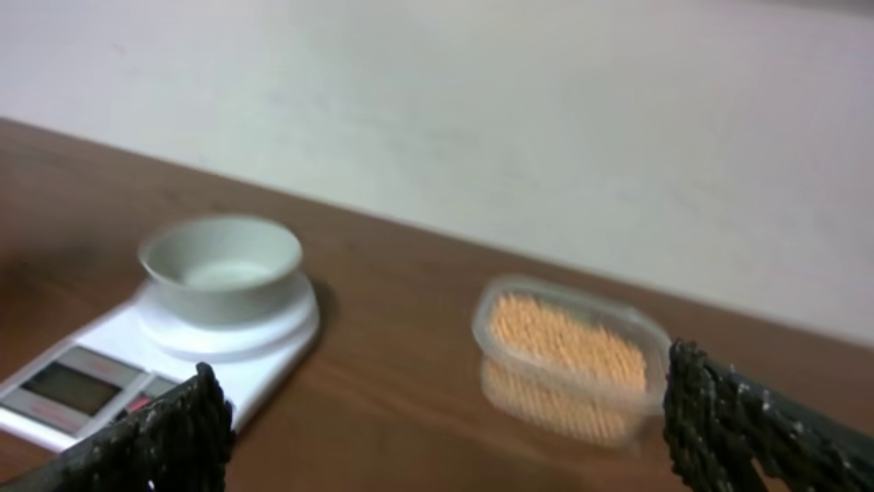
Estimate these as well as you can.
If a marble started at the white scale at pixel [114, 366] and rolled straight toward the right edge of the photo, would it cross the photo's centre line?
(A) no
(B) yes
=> (B)
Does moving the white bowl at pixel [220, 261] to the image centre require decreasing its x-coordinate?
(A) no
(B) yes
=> (A)
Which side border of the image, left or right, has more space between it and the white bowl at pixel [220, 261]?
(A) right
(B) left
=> (A)
